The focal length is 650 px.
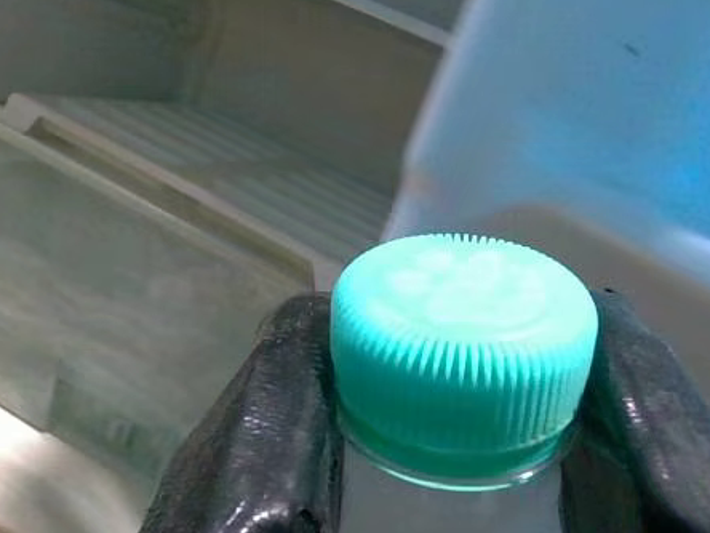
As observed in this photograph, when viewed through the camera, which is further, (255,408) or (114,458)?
(114,458)

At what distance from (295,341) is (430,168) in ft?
0.246

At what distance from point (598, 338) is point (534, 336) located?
13mm

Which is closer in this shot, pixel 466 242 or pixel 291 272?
pixel 466 242

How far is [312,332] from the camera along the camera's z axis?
79 millimetres

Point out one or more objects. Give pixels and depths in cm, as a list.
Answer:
- teal cap [464, 325]: 6.7 cm

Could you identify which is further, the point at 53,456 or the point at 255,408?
the point at 53,456

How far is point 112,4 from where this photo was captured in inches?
23.11

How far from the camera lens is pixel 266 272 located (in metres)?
0.421

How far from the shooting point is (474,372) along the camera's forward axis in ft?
0.207

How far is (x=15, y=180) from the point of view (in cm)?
48.5

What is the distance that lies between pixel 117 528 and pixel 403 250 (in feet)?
1.523

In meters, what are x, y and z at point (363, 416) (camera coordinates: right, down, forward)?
(0.001, 0.017, 0.070)

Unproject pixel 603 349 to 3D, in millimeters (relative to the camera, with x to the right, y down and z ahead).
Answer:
(28, 9, 71)

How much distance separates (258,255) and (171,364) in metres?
0.119

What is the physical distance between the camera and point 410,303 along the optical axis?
2.79 inches

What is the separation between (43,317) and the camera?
1.664 feet

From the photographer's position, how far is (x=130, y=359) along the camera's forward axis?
1.599 ft
